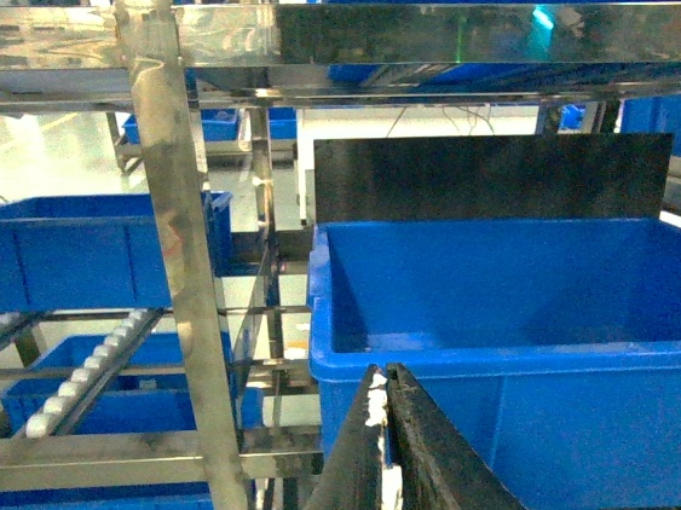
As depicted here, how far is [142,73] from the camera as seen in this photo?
0.33 metres

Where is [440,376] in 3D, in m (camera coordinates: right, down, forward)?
(0.070, 0.085, 0.337)

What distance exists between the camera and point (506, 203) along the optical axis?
2.203 ft

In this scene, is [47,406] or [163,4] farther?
[47,406]

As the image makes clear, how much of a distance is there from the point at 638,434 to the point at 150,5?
46.7cm

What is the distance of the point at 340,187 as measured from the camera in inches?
25.93

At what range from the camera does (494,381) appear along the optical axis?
1.153 ft

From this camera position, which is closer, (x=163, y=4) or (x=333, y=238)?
(x=163, y=4)

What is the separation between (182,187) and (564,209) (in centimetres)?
52.9

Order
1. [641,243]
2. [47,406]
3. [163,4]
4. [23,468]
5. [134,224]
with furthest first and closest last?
[134,224]
[641,243]
[47,406]
[23,468]
[163,4]

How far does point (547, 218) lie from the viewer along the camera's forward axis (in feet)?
2.22

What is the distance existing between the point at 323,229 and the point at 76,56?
0.36 m

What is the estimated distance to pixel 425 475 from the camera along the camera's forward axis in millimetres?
74

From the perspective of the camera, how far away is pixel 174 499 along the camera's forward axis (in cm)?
73.7

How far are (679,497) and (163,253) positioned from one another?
18.62 inches

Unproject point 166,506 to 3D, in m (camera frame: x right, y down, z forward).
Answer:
(-0.265, 0.386, 0.731)

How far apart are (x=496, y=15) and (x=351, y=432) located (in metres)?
0.32

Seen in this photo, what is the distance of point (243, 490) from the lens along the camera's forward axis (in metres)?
0.52

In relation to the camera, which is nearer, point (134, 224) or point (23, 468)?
point (23, 468)

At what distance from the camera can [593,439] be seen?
0.38m

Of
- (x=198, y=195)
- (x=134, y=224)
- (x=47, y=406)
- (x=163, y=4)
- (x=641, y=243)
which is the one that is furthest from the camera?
(x=134, y=224)

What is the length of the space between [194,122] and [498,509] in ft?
1.12

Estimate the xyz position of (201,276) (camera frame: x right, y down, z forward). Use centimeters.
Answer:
(-11.2, 1.7, 39.6)
